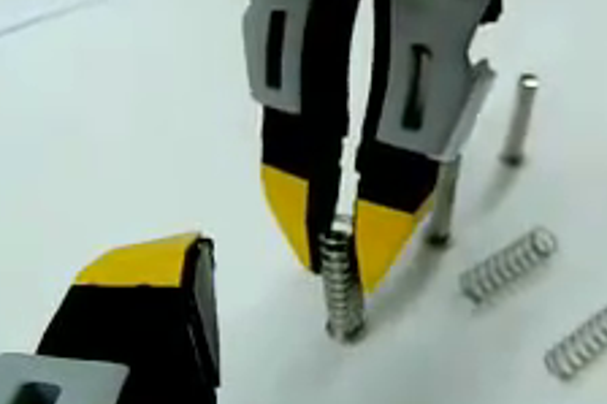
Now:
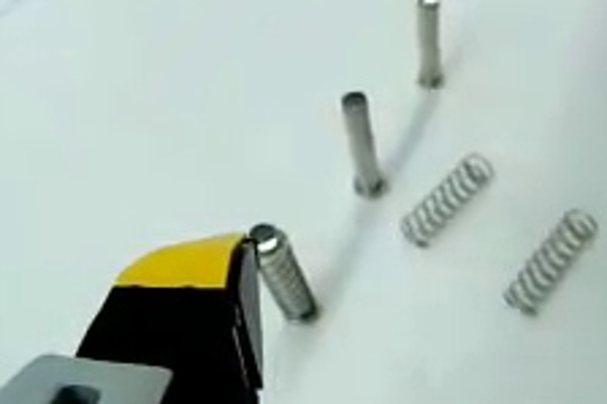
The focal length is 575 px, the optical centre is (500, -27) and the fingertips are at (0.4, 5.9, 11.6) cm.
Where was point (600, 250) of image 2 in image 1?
out of view
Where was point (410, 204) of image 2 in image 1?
[473, 262]
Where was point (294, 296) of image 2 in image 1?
[345, 316]
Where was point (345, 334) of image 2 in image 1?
[387, 364]
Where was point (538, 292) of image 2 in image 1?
[578, 362]
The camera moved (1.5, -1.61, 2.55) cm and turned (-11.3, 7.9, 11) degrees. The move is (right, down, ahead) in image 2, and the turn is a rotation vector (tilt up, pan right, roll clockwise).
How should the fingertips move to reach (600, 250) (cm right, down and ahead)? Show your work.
Same point in image 1: out of view, so can't triangulate
Estimated depth ≈ 23.5 cm
Right of the camera ≈ 4.5 cm
Down from the camera ≈ 12.5 cm
Offset = (right, down, depth) - fingertips = (4.5, 12.5, 23.5) - (0.4, 5.9, 11.6) = (4.1, 6.6, 11.9) cm
Would closing now pinch that exact spot? no
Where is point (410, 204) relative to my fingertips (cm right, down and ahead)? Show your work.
Same point in image 1: (473, 262)
Lens distortion: too large to triangulate
Estimated depth ≈ 25.3 cm
Right of the camera ≈ -4.2 cm
Down from the camera ≈ 10.9 cm
Offset = (right, down, depth) - fingertips = (-4.2, 10.9, 25.3) - (0.4, 5.9, 11.6) = (-4.6, 5.0, 13.7) cm
Would closing now pinch that exact spot? no
